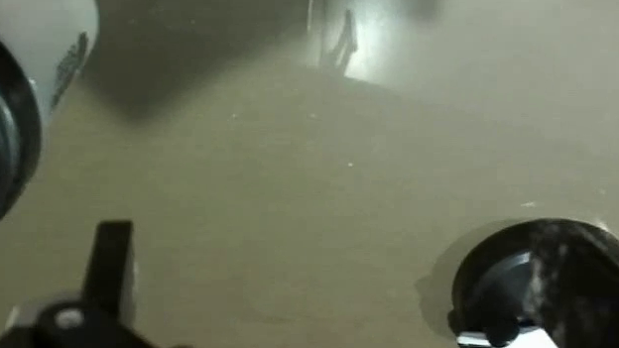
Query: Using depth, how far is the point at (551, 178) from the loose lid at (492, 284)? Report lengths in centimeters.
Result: 6.3 cm.
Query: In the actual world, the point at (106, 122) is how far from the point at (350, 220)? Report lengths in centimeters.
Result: 14.8 cm.
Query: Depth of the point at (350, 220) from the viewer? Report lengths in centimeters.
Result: 41.8 cm.
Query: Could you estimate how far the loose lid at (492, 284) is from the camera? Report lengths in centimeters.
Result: 40.7 cm.
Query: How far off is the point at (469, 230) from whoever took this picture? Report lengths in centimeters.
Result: 41.8 cm.
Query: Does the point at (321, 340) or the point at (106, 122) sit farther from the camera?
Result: The point at (321, 340).
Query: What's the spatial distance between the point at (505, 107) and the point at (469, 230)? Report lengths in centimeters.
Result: 7.5 cm.
